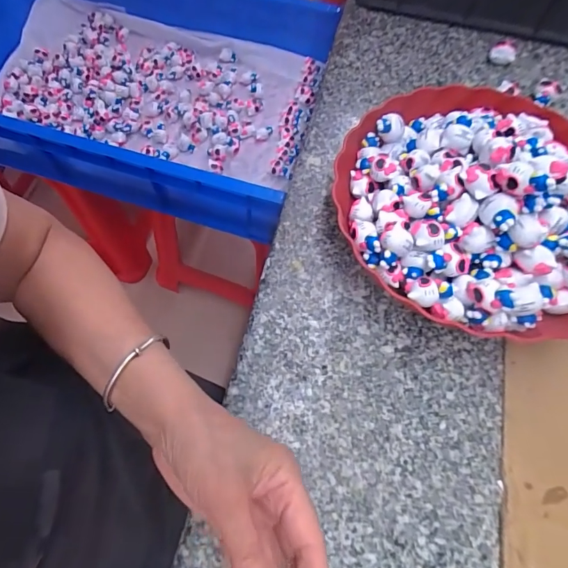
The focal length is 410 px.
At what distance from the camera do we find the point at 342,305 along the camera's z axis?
0.365 metres

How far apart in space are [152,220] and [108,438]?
0.766 meters

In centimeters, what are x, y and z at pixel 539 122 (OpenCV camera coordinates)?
(23.0, -14.8, 38.8)

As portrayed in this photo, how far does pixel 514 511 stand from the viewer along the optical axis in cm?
31.9

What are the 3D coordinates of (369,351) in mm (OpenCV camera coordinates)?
(68, 53, 355)

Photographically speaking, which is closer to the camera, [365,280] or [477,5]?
[365,280]

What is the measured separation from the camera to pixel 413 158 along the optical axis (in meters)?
0.374

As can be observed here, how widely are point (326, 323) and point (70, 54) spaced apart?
2.366 feet

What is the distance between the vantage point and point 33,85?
674mm

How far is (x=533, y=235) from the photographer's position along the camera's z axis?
1.027 ft

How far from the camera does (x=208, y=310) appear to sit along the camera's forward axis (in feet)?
3.786

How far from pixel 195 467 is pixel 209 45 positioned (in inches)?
29.94

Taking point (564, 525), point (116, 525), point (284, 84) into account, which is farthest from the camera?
point (284, 84)

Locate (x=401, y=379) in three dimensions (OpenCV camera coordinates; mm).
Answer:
(91, 73, 349)

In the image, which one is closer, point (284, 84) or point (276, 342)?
point (276, 342)

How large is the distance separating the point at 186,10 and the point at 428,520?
831 mm

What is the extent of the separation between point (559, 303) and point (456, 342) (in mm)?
80

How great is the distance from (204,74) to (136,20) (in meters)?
0.205

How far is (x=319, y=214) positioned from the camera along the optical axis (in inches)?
15.63

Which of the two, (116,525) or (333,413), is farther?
(116,525)

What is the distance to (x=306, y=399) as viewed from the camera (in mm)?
337

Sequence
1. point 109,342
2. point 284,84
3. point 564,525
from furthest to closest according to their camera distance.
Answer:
point 284,84 → point 564,525 → point 109,342

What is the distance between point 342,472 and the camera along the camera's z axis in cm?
32.1
